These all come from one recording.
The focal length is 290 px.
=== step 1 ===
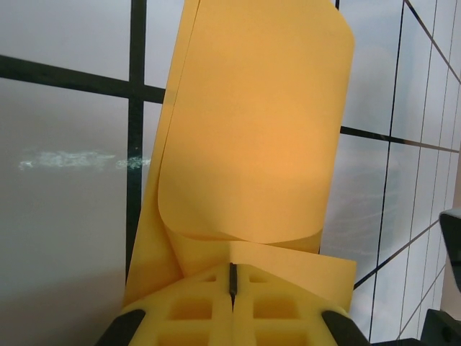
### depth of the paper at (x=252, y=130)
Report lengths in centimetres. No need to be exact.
10 centimeters

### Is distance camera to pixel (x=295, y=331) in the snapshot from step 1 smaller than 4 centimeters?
no

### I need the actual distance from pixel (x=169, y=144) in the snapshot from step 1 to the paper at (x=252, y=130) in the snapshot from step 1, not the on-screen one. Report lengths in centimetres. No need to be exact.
3 centimeters

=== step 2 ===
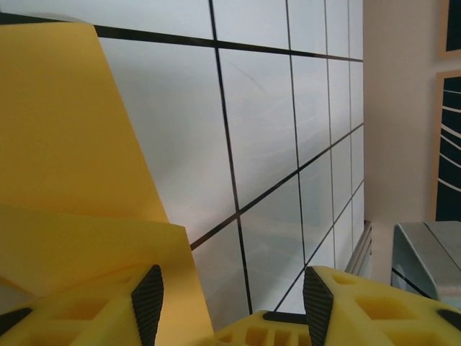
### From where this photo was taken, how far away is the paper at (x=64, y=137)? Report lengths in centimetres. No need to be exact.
9 centimeters

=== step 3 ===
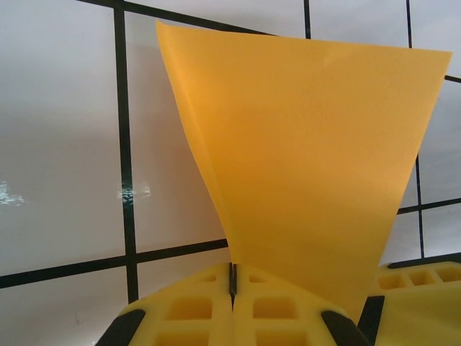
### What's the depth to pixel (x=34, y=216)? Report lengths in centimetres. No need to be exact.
10 centimeters

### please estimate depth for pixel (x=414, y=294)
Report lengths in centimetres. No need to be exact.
12 centimeters

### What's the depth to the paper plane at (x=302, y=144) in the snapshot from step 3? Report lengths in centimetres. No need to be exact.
13 centimeters

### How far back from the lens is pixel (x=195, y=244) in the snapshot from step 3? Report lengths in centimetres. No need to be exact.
12 centimeters

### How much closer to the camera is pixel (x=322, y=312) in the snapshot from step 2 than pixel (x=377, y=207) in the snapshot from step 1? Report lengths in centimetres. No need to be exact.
13 centimeters

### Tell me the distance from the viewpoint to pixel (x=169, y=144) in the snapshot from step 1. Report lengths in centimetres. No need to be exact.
8 centimeters

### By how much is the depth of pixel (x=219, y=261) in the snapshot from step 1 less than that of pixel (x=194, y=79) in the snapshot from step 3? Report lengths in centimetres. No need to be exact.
3 centimeters

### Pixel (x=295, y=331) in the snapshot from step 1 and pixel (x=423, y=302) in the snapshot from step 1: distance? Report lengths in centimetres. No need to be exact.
44 centimeters

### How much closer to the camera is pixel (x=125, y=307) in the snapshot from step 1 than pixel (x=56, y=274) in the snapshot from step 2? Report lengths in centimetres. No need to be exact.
2 centimeters

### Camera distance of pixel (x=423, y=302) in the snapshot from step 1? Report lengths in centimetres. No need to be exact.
38 centimeters

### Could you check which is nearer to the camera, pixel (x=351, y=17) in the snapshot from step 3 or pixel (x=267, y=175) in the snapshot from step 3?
pixel (x=267, y=175) in the snapshot from step 3

